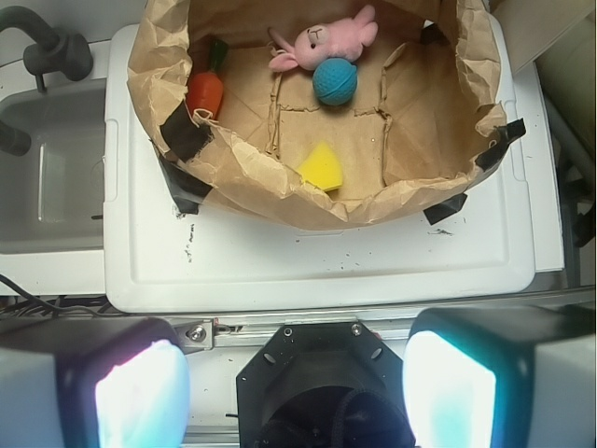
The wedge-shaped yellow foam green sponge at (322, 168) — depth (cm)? 27.0 centimetres
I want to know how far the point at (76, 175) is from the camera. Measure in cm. 32.3 centimetres
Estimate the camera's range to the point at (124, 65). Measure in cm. 30.7 centimetres
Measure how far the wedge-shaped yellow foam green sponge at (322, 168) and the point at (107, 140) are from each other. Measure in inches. 8.5 inches
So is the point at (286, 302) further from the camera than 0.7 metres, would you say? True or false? False
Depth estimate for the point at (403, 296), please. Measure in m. 0.285 metres
